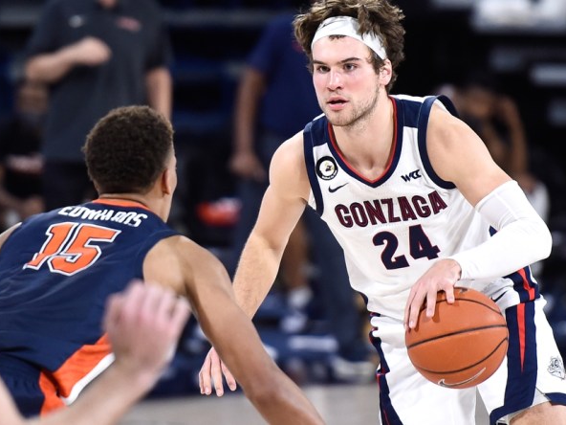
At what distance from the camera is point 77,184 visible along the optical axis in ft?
42.1

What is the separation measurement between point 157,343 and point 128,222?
182 centimetres

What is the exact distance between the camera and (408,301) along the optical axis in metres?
7.07

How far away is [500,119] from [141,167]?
465 inches

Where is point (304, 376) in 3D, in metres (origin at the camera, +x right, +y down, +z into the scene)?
(0.13, 0.99, 14.26)

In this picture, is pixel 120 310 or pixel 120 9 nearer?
pixel 120 310

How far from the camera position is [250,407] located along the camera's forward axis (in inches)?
512

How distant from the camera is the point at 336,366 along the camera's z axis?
1446 centimetres

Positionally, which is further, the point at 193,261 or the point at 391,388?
the point at 391,388

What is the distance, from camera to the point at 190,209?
18.9 meters

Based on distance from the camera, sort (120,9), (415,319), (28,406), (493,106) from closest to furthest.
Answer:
(28,406)
(415,319)
(120,9)
(493,106)

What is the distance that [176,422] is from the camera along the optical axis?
474 inches

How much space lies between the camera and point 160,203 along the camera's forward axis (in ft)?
22.4

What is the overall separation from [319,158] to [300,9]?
4.81ft

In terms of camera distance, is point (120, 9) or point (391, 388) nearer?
point (391, 388)

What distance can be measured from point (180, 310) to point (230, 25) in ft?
60.6

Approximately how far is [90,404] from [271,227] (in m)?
3.48

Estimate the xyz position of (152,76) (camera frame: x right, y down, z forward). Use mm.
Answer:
(-739, -771, 13360)

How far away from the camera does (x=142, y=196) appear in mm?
6750

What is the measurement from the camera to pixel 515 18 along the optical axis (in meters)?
21.2

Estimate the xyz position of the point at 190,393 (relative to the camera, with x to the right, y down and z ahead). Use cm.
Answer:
(-53, 104, 1361)

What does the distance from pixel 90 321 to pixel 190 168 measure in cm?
1301

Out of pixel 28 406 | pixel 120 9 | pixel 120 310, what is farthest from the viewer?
pixel 120 9
